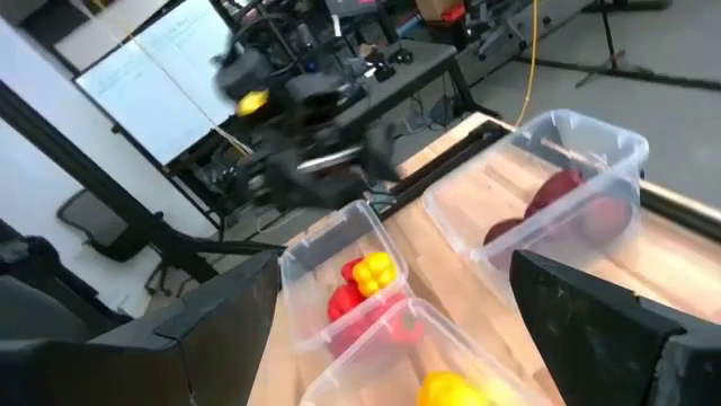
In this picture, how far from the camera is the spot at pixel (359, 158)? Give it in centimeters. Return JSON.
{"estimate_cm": 40.8}
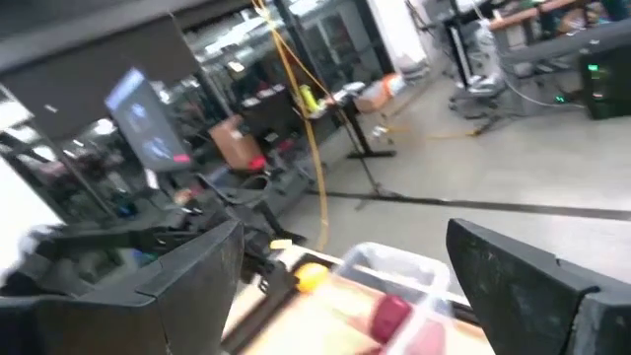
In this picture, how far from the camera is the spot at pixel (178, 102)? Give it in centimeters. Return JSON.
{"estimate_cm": 337.9}
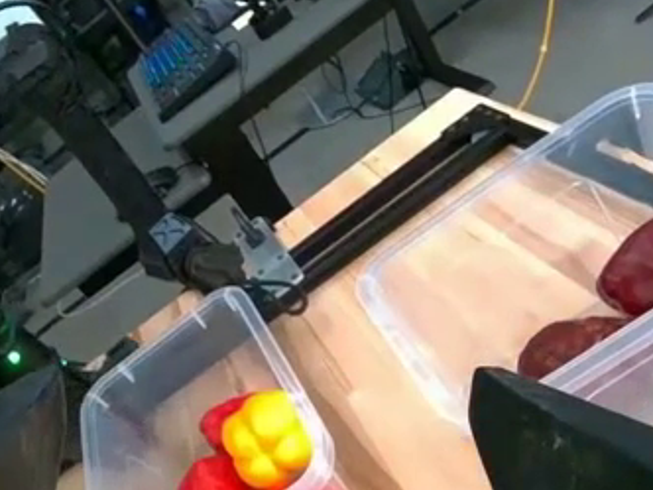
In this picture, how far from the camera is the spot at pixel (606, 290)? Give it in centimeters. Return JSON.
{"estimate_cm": 52.0}
